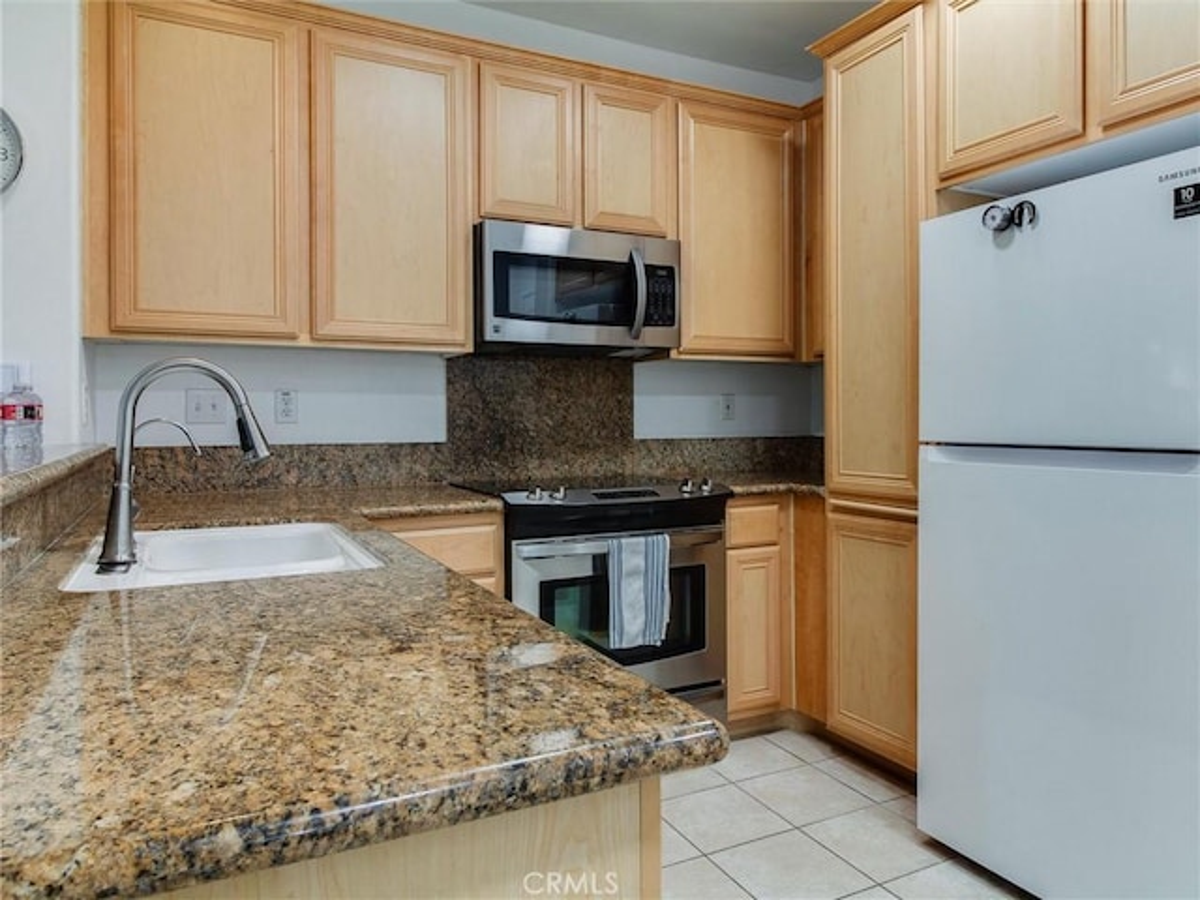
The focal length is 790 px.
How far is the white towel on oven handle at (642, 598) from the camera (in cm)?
250.2
